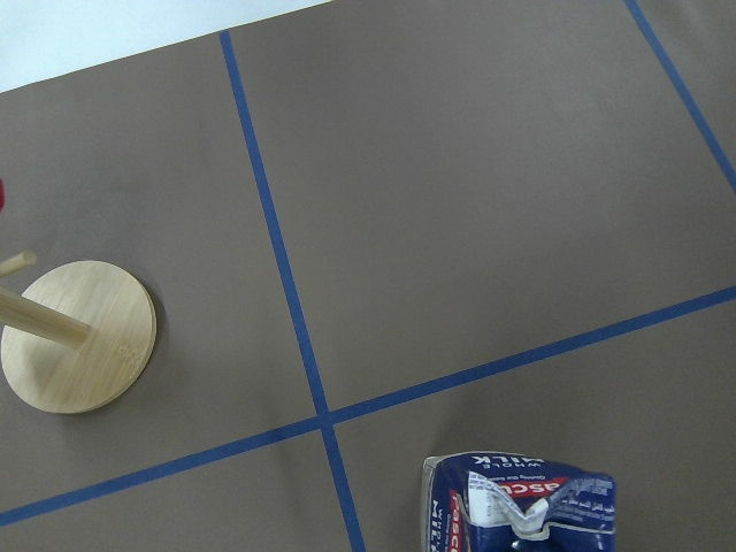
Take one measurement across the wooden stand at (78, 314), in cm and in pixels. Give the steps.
True span ~ 12.6 cm
Edges: (78, 262), (78, 412)
Span in pixels = 412 - 262 = 150 px
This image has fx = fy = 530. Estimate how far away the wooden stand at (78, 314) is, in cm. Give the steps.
Depth = focal length * true span / span in pixels = 530 * 12.6 / 150 = 44.5 cm
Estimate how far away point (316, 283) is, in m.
0.460
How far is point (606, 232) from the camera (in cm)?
46.2
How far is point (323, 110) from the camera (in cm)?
51.2
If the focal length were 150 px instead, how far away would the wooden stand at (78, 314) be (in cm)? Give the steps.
Depth = focal length * true span / span in pixels = 150 * 12.6 / 150 = 12.6 cm
